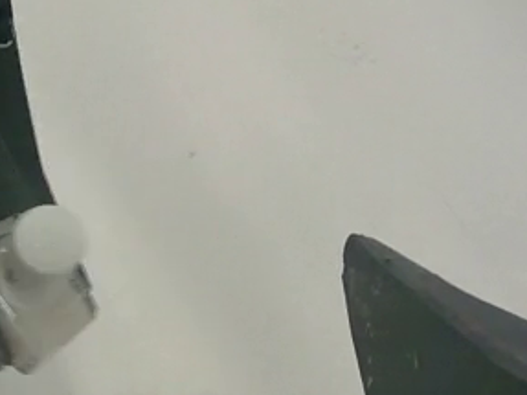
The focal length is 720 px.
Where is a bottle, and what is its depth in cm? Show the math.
Pixel: (32, 280)
Edge pixels: (12, 216), (67, 343)
Size in pixels = sqrt((67 - 12)^2 + (343 - 216)^2) = 138 px
Physical size ≈ 3.5 cm
Depth = focal length * physical size / size in pixels = 720 * 3.5 / 138 = 18.3 cm
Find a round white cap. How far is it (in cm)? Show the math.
Pixel: (46, 234)
Edge pixels: (13, 240), (87, 240)
Size in pixels = 87 - 13 = 74 px
Physical size ≈ 1.8 cm
Depth = focal length * physical size / size in pixels = 720 * 1.8 / 74 = 17.5 cm
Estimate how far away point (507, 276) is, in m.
0.592
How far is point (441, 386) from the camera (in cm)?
9.9
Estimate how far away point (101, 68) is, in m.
0.654
